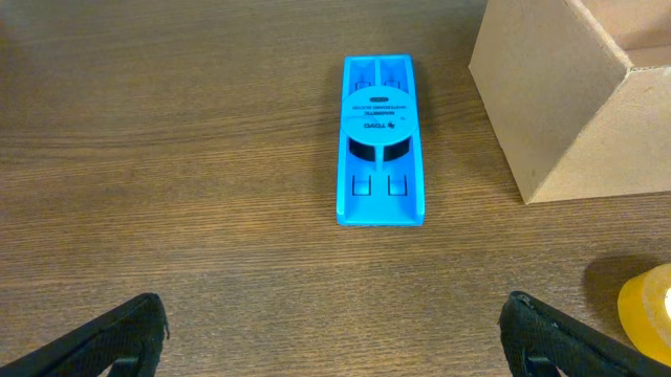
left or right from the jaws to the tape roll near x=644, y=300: Right.
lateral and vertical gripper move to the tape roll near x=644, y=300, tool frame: 14.8 cm to the right / 4.6 cm down.
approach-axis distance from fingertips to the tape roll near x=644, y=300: 5.1 cm.
